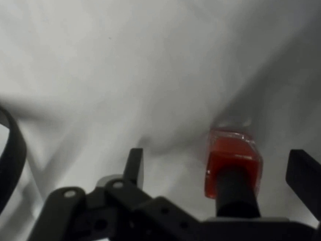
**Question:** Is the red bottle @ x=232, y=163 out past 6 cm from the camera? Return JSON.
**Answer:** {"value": true}

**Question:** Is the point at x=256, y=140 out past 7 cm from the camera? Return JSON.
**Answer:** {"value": true}

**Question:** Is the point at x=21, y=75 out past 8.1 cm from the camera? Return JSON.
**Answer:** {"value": true}

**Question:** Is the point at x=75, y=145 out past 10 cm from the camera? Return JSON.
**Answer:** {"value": true}

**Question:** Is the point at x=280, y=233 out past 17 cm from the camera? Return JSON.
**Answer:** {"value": false}

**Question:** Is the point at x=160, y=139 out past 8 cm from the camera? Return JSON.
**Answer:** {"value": true}

